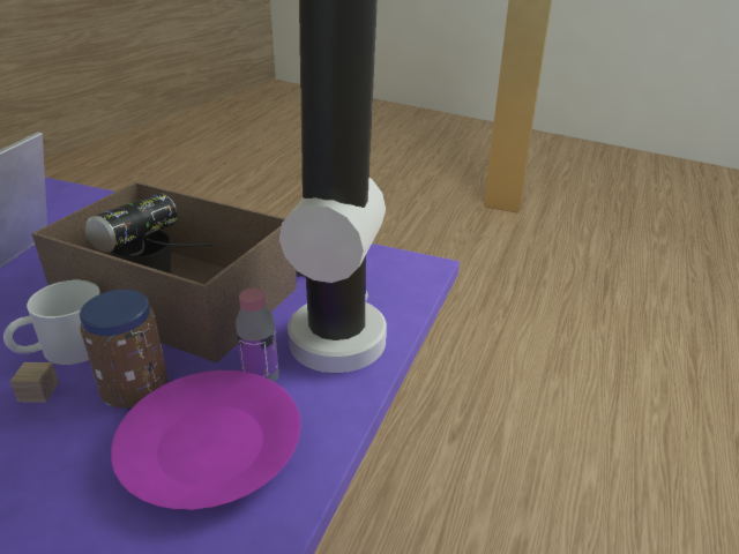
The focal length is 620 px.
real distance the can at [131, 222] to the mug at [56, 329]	17.8 cm
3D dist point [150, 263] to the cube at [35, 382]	23.4 cm
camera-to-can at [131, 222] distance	86.3 cm
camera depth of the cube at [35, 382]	72.9 cm
